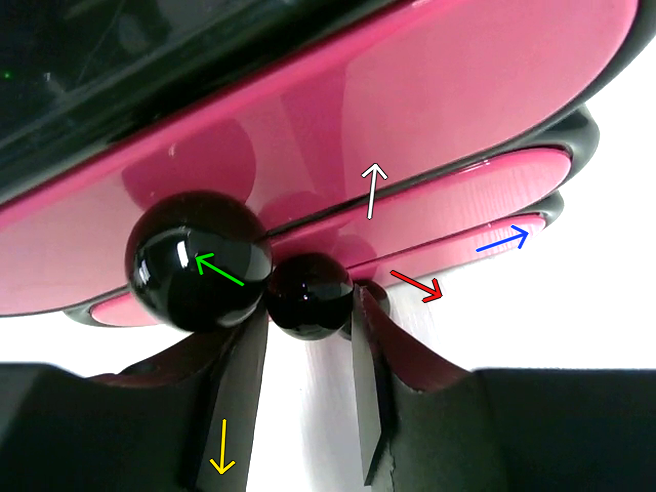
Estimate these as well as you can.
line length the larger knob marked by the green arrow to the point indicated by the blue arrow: 14.6 centimeters.
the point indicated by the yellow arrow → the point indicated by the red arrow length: 15.7 centimeters.
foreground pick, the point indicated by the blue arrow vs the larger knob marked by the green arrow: The larger knob marked by the green arrow.
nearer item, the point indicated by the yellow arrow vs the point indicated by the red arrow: The point indicated by the yellow arrow.
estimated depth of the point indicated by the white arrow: 8.9 centimeters.
